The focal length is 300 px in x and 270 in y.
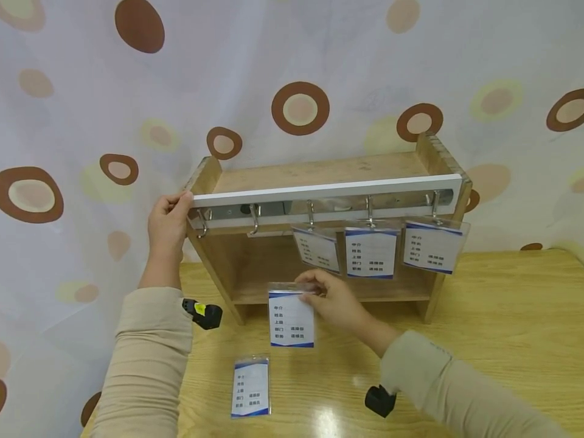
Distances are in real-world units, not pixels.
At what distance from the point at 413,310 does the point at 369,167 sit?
1.148 feet

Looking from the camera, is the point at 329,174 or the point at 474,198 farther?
the point at 474,198

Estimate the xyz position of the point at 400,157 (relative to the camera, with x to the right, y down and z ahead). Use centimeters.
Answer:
(19.0, -12.1, 53.9)

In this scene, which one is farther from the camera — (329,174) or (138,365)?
(329,174)

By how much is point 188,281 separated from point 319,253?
48.1 centimetres

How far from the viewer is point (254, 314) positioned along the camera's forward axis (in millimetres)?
675

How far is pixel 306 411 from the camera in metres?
0.507

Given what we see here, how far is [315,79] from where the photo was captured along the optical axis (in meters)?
0.498

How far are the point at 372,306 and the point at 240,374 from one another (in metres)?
0.307

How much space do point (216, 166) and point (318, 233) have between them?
0.277 meters

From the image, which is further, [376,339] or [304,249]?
[304,249]

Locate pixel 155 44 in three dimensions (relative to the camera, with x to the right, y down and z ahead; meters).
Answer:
(-0.206, -0.291, 0.447)

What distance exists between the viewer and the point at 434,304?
21.79 inches

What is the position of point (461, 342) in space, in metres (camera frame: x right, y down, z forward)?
(0.312, 0.252, 0.566)

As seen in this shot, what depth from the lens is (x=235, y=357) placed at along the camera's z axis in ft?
1.984

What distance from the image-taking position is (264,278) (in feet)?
2.140

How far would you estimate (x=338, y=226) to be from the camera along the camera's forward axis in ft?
1.401

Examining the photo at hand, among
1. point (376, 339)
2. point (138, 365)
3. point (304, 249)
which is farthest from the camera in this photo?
point (304, 249)

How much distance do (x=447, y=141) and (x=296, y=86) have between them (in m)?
0.288

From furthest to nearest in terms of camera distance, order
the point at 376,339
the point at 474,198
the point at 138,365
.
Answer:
the point at 474,198 > the point at 376,339 > the point at 138,365

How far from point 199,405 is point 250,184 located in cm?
45.2

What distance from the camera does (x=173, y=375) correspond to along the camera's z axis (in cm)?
30.0

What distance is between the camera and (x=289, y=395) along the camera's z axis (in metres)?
0.533
